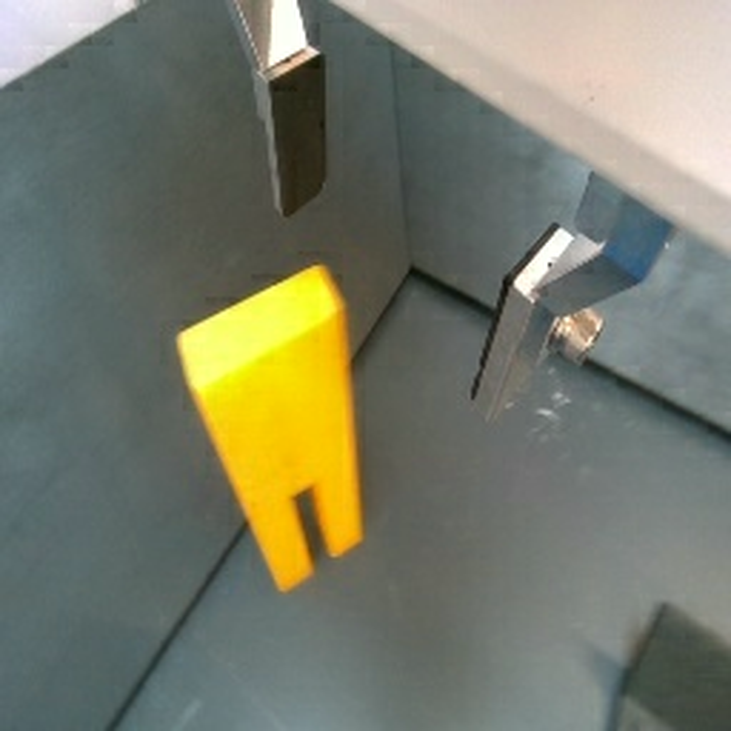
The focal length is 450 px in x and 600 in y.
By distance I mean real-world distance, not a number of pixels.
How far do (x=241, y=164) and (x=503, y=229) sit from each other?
0.632 feet

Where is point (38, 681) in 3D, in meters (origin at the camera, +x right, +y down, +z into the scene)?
(-0.149, 0.110, 0.208)

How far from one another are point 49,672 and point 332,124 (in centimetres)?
30.1

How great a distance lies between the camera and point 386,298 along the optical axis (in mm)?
351

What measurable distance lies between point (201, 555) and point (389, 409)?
140 mm

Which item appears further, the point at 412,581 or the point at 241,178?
the point at 241,178

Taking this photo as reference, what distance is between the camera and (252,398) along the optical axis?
0.508ft

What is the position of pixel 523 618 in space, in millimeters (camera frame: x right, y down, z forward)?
(92, 103, 244)

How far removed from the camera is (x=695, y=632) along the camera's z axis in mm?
203

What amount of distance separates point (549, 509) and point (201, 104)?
0.28 meters

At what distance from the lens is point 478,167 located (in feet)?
1.12

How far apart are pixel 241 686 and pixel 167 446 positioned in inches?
4.12

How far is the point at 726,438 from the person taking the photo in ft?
0.94

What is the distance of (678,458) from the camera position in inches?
11.18

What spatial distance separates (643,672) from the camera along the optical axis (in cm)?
21.4

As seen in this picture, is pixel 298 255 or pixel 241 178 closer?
pixel 241 178

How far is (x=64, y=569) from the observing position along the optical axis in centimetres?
21.6

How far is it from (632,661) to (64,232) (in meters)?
0.34

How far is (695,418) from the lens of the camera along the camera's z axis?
11.59 inches

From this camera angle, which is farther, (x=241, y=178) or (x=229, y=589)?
(x=241, y=178)

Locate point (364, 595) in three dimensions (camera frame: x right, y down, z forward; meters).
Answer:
(0.004, 0.097, 0.255)

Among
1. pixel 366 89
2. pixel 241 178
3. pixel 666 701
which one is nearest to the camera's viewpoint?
pixel 666 701

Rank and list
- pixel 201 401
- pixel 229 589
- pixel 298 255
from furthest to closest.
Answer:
pixel 298 255, pixel 229 589, pixel 201 401
